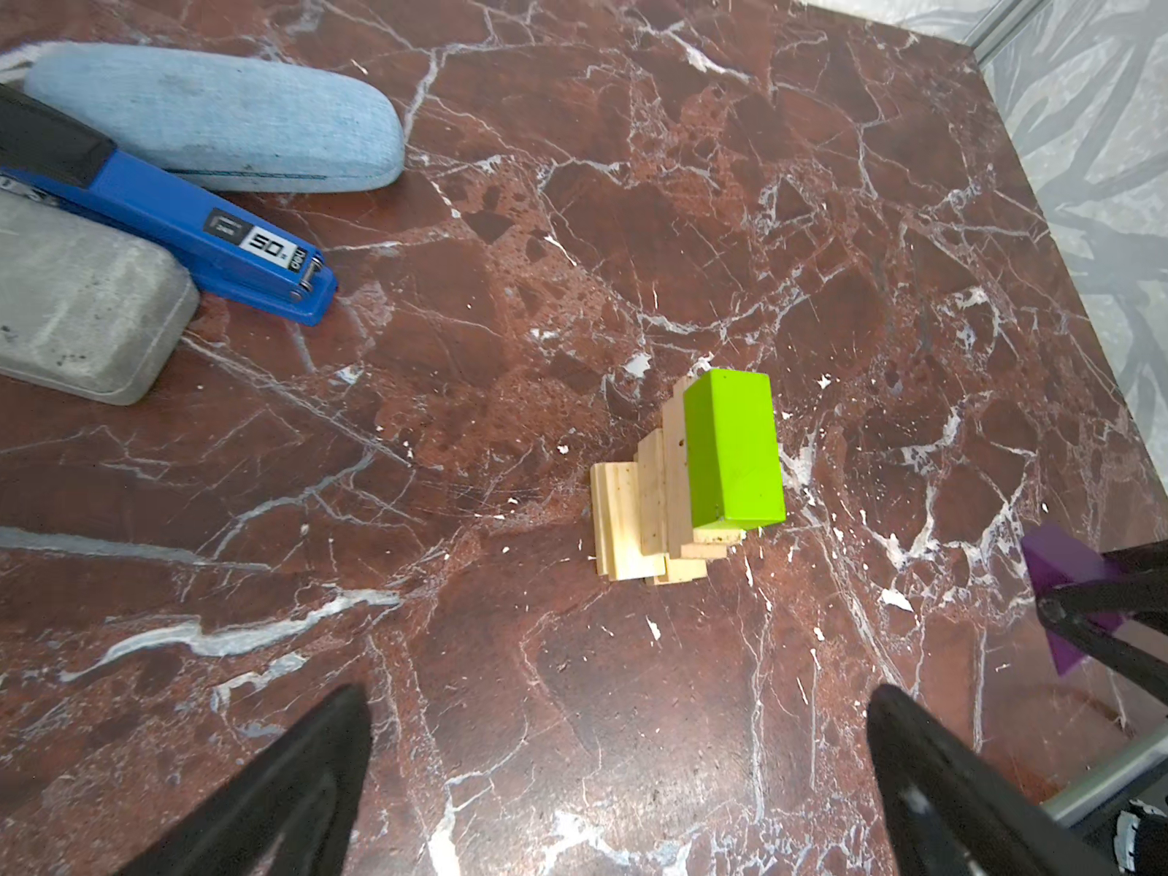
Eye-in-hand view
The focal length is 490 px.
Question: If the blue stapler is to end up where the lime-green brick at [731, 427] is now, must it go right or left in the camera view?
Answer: right

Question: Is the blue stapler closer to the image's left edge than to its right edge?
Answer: yes

